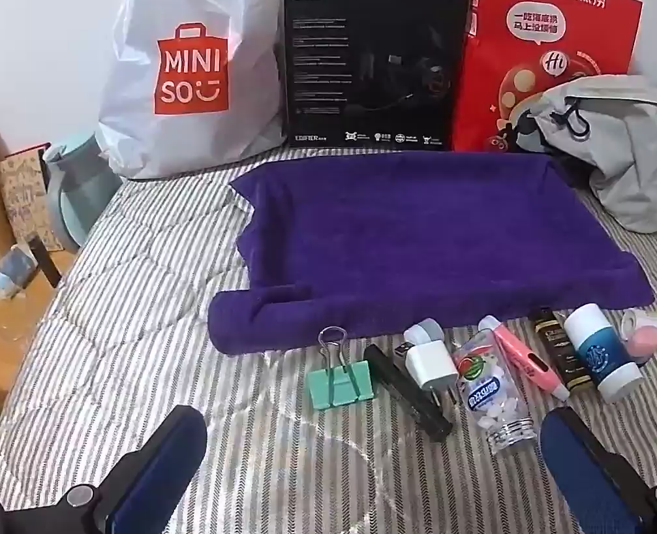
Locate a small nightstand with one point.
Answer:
(2, 338)

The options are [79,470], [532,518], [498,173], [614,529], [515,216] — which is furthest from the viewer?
[498,173]

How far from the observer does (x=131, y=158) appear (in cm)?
45.3

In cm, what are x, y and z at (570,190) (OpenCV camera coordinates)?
(26.5, -8.9, 38.0)

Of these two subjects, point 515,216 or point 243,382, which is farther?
point 515,216

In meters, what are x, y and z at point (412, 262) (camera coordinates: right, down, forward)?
(0.074, -0.005, 0.349)

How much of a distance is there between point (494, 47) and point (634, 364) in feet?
1.209

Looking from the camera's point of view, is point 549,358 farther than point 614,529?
Yes

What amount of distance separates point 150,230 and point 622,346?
462mm

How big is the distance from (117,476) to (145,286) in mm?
307

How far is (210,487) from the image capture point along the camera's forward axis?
0.714 feet

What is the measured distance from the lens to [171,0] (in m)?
0.344

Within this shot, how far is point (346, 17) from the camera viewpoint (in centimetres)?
39.4

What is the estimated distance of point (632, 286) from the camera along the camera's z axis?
287mm

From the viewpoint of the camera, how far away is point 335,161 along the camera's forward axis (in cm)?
42.2

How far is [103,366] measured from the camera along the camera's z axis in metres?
0.287

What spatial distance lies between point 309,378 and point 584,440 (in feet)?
0.648

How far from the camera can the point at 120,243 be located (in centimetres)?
40.0
